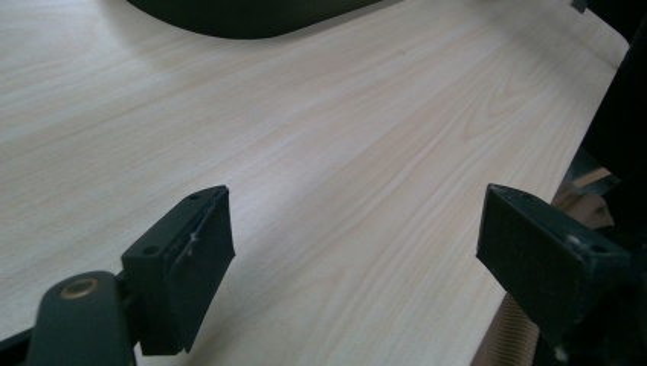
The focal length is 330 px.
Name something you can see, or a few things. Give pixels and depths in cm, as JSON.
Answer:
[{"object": "pale wooden table", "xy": [321, 138], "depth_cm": 18.5}]

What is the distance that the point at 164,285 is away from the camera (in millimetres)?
63

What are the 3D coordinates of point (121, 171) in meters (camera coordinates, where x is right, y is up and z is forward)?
(-0.086, 0.005, 0.140)

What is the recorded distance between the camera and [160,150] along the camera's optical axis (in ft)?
0.495

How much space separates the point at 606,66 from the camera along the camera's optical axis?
1.238ft

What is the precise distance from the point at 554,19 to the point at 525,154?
0.269 metres

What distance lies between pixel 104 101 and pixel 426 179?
0.173 meters

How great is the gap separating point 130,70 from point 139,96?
0.017m

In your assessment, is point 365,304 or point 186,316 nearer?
point 186,316

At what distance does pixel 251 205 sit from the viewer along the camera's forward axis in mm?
153

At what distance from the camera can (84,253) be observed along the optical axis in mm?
122

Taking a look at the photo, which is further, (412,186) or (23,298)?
(412,186)

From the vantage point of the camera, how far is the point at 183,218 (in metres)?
0.077

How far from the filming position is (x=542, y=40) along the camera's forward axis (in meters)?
0.354

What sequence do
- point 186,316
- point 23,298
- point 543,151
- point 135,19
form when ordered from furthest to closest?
point 543,151 > point 135,19 > point 23,298 > point 186,316

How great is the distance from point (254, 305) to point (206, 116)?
0.095m

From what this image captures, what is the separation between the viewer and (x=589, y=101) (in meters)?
0.320

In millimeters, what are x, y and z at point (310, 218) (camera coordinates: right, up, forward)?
(-6, -17, 159)
